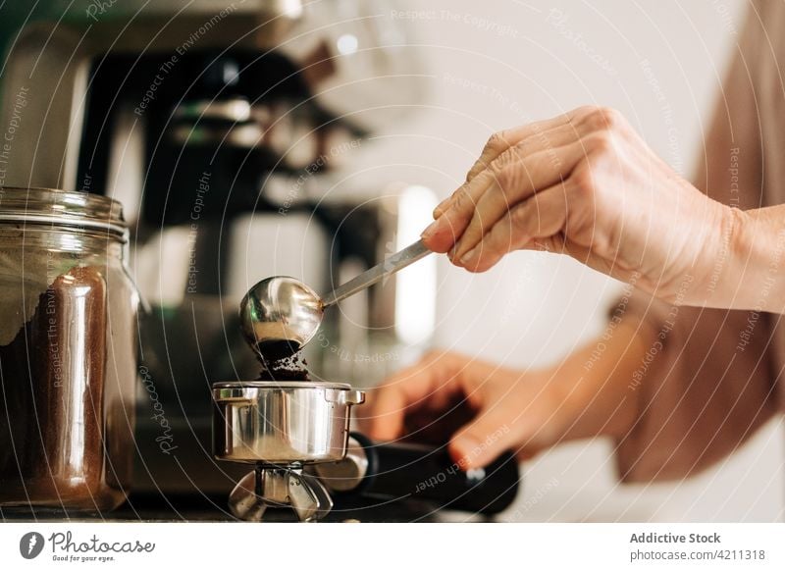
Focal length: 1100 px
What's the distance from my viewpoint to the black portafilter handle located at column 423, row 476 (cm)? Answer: 55.9 centimetres
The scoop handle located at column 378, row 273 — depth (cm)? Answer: 46.6 centimetres
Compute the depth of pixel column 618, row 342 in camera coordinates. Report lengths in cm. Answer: 63.8 centimetres
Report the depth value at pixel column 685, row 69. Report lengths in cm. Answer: 59.6 centimetres
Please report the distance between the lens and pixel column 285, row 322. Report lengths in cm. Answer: 45.1 centimetres
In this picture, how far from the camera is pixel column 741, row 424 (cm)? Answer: 61.1 centimetres
